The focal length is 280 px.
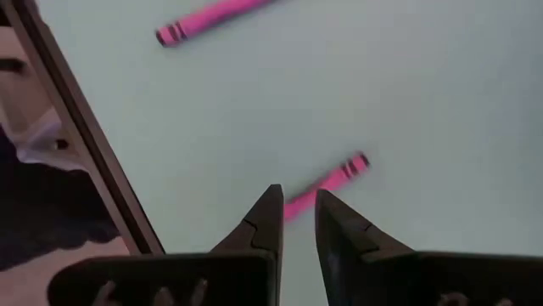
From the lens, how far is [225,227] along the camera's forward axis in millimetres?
155

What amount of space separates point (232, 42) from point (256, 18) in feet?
0.056

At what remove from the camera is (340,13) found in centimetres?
13.6

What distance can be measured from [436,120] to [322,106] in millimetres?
58

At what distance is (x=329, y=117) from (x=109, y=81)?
12.0 centimetres

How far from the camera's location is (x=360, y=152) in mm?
145

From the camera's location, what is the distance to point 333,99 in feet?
0.466

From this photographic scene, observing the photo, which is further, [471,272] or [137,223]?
[137,223]

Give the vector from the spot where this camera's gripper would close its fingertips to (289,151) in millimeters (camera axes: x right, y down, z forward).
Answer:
(-2, -20, 38)

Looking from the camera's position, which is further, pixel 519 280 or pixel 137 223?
pixel 137 223

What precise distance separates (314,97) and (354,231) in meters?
0.088

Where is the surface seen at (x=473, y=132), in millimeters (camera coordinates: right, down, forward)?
(102, -11, 139)

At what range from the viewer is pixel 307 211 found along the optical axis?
5.94 inches

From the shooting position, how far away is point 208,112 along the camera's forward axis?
14.7 centimetres

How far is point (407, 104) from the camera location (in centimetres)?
14.0

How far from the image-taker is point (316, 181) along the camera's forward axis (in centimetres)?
14.9

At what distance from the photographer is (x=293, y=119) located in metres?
0.145

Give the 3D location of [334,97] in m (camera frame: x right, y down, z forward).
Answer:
(0.032, -0.029, 0.142)

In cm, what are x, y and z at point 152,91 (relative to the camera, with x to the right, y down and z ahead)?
(-6.5, -3.4, 14.7)

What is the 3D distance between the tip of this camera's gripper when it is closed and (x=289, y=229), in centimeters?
4.9

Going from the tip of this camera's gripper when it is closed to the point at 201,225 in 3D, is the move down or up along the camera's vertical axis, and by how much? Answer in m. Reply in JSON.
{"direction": "down", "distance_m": 0.022}

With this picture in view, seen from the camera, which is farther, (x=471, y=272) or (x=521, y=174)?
(x=521, y=174)

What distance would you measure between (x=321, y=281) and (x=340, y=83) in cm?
11.0

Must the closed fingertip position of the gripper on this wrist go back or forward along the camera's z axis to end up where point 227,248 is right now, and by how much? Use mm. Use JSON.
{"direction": "back", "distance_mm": 48}

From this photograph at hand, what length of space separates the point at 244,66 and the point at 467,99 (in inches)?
4.50
